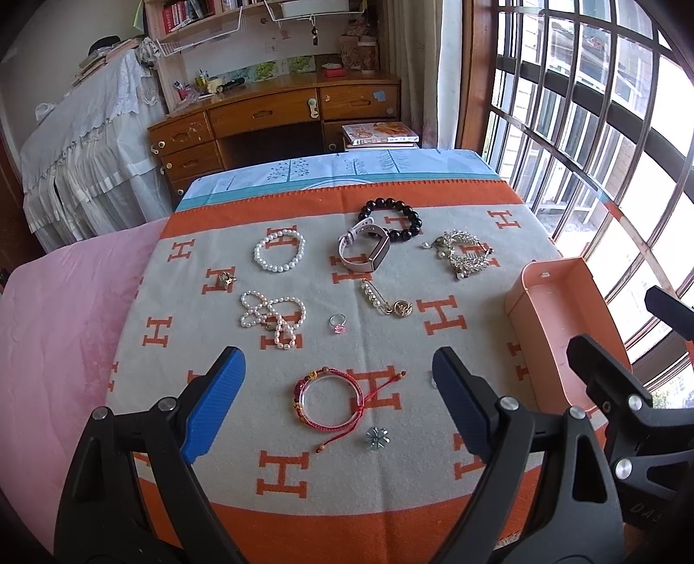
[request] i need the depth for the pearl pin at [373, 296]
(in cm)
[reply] Around 28.8 cm.
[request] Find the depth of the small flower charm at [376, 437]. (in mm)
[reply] I'd say 196 mm.
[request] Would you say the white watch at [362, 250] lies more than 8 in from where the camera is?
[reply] Yes.
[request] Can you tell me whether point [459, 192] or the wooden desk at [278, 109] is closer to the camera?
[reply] Point [459, 192] is closer to the camera.
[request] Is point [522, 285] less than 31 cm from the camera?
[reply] Yes.
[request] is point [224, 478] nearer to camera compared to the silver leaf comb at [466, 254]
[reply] Yes.
